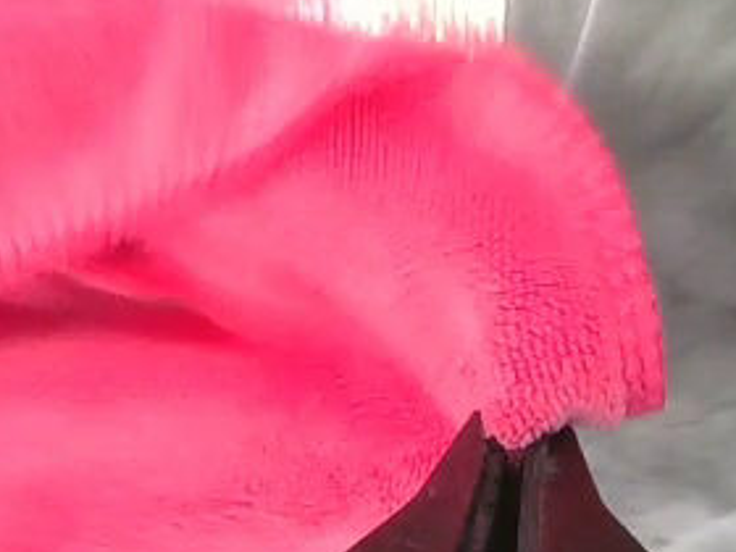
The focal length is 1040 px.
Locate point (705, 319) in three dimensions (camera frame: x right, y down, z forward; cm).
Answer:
(6.9, 0.9, 20.4)

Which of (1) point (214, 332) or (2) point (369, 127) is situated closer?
(2) point (369, 127)

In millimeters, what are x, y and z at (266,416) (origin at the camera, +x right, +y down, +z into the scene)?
(-19, 28, 212)

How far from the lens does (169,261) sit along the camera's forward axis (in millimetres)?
218

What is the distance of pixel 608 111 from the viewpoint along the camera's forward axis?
20.2 centimetres

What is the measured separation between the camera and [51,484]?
0.227m

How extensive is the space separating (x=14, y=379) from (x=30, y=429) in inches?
0.44

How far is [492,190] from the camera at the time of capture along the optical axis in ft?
0.590

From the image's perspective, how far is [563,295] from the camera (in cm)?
15.8

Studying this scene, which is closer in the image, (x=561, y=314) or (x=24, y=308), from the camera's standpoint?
(x=561, y=314)

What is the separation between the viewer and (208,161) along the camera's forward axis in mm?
208

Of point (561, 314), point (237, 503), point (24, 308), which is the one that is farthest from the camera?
point (24, 308)

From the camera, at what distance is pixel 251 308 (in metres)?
0.213

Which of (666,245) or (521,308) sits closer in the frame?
(521,308)

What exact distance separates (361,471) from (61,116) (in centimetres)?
9.1

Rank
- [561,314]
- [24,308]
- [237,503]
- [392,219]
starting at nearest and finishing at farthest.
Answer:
[561,314], [392,219], [237,503], [24,308]

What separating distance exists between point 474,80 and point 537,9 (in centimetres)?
2.2

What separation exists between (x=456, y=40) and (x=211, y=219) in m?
0.060

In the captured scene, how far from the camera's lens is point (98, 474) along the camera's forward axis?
0.224 metres

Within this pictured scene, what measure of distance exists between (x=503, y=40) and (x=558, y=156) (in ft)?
0.125

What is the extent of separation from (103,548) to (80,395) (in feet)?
0.104

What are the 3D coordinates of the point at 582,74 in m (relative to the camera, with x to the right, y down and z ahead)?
(0.043, -0.040, 0.203)

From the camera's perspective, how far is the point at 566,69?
20.4 centimetres
